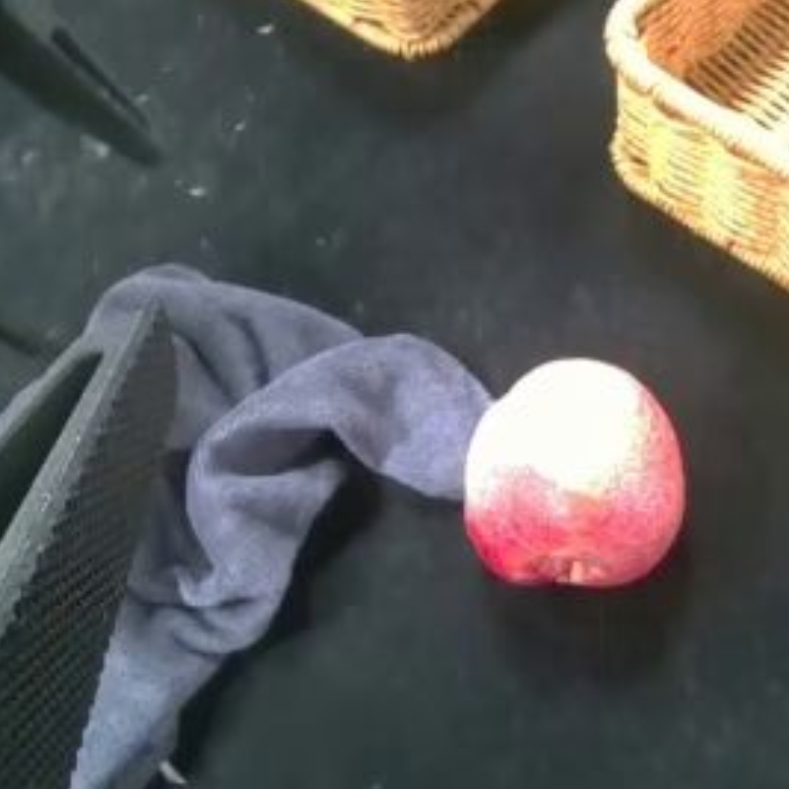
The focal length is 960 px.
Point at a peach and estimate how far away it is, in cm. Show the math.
Position in the image: (580, 468)
Edges: (574, 359), (574, 583)
Span in pixels = 583 - 359 = 224 px
True span: about 6.8 cm
Distance from the camera = focal length * true span / span in pixels = 960 * 6.8 / 224 = 29.1 cm
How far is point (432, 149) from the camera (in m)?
0.408
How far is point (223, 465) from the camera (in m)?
0.318
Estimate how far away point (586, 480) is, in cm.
27.4
